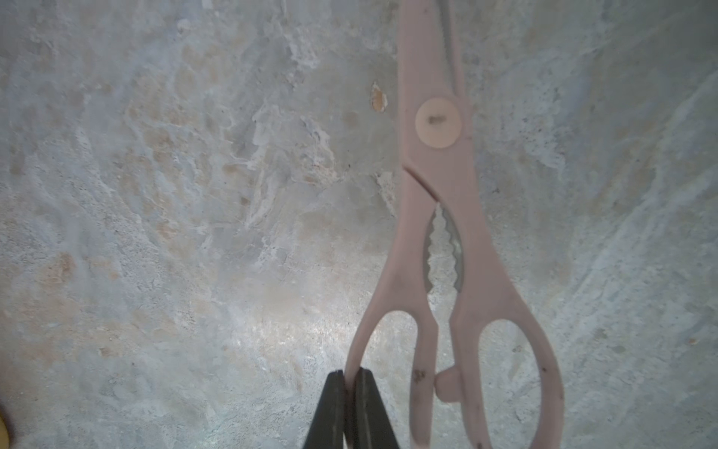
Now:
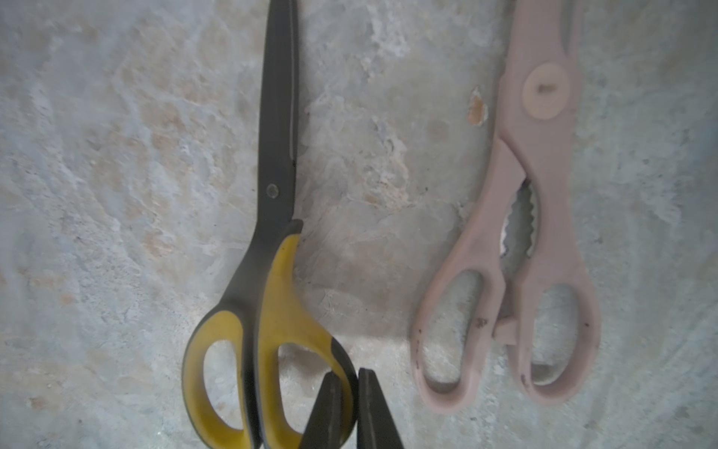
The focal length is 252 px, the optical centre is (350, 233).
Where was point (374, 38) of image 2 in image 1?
[293, 58]
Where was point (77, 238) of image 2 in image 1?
[116, 231]
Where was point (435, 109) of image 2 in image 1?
[346, 103]
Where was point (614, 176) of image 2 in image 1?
[500, 135]
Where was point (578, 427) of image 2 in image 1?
[508, 351]
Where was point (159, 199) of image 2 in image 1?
[164, 197]
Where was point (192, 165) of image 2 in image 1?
[182, 170]
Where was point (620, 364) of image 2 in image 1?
[535, 294]
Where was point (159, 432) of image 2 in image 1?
[186, 369]
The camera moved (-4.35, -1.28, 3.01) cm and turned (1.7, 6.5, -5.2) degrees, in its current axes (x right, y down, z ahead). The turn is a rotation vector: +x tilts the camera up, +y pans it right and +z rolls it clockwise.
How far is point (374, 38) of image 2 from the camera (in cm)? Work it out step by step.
Same point in image 1: (293, 58)
Lens distortion: small, but non-square pixels can throw off triangulation
Depth: about 9.2 cm
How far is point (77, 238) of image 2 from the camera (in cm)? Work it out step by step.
Same point in image 1: (116, 231)
Lens distortion: small
With the camera's turn undone = (116, 231) rotated by (-1.7, -6.5, 5.2) degrees = (58, 213)
Parallax in y = 213 - 238 = -25 px
Pixels from centre = 213 - 233 = -20 px
Depth = (focal length * move down - pixels from centre * move ahead) / parallax = (252 * (-1.28) - (-20) * 3.01) / (-25) = (-322.56 - (-60.2)) / (-25) = -262.36 / (-25) = 10.5 cm
